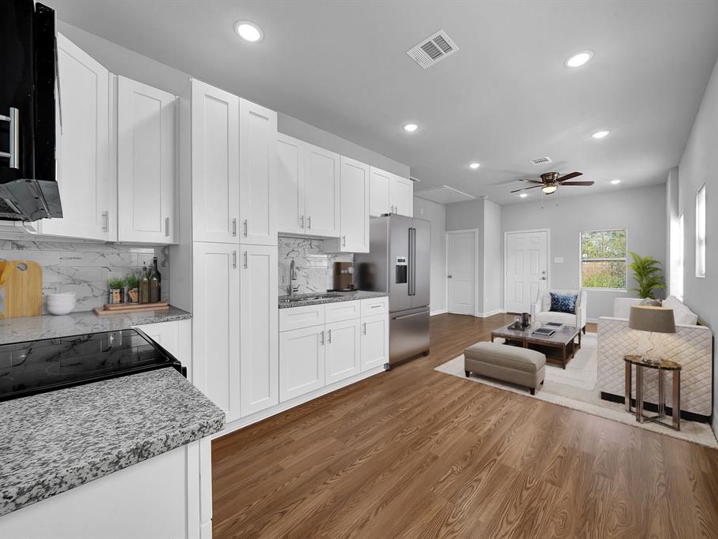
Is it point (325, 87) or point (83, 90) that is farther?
point (325, 87)

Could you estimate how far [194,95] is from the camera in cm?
222

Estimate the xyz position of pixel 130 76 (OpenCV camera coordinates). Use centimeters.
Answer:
(-179, -152, 257)

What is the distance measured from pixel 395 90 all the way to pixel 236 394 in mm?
2958

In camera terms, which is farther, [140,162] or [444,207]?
[444,207]

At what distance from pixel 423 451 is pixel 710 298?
8.96 feet

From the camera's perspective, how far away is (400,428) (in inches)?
94.5

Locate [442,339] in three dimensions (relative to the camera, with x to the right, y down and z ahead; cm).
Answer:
(140, 117, 516)

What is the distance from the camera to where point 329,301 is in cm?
299

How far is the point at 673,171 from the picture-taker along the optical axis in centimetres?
497

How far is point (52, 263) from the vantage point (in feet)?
7.30

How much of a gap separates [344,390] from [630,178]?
639 centimetres

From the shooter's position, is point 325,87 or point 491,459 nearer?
point 491,459

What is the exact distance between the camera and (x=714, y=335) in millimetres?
2336

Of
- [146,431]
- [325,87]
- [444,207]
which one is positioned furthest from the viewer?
[444,207]

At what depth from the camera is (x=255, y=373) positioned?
8.11ft

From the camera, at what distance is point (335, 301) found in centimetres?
305

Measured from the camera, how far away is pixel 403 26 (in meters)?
2.19

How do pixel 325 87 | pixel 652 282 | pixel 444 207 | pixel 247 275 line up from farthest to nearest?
pixel 444 207 > pixel 652 282 > pixel 325 87 > pixel 247 275

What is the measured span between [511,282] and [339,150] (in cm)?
593

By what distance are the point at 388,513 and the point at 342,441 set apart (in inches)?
26.8

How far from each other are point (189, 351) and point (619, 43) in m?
3.80

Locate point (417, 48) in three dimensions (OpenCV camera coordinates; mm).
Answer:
(453, -1682, 2389)
